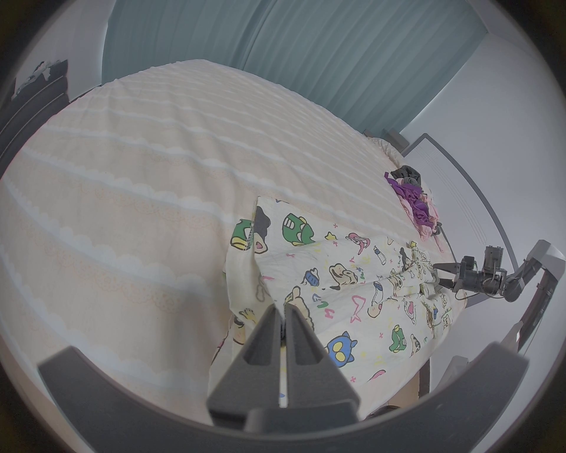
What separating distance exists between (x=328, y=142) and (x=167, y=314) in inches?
22.44

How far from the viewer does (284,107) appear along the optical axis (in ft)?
1.589

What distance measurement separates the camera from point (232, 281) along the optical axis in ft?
0.392

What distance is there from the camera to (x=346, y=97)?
1.058m

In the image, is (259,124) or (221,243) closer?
(221,243)

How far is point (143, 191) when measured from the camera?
0.126 metres

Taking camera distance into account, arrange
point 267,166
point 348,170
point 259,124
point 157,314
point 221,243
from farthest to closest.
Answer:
1. point 348,170
2. point 259,124
3. point 267,166
4. point 221,243
5. point 157,314

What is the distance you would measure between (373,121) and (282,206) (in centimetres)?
185.3

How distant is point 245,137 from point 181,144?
11.9 cm

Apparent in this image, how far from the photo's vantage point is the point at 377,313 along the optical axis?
6.22 inches

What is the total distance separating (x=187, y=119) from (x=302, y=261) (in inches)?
12.17

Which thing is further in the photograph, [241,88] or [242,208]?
[241,88]

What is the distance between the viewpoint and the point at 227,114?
0.920 ft

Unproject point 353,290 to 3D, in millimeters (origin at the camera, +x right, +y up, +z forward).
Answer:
(78, -70, 152)

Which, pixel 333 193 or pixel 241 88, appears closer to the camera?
pixel 333 193

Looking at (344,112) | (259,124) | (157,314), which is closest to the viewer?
(157,314)

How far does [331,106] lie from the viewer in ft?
3.759

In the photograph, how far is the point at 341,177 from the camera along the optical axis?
35.0 cm

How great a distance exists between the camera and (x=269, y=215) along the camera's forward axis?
169mm

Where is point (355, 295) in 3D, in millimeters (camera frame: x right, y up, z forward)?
(79, -74, 147)

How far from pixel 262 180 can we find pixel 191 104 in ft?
0.870

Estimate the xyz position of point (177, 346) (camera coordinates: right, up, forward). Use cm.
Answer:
(-7.8, -8.8, 8.0)

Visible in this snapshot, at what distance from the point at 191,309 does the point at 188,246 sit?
0.055 m
